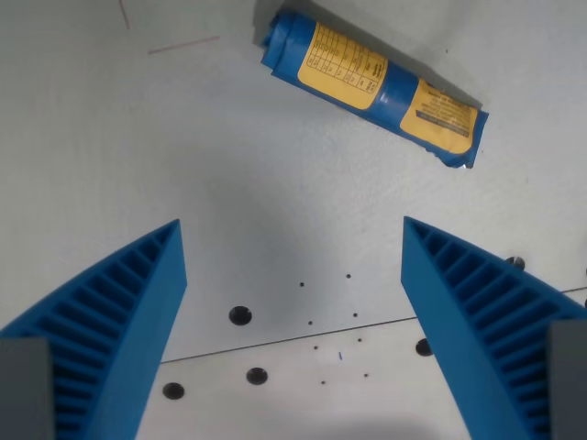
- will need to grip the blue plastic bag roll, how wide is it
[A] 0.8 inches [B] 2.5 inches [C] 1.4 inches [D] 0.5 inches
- C
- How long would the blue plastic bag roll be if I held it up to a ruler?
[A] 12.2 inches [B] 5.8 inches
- B
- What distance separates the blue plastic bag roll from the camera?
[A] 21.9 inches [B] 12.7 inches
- B
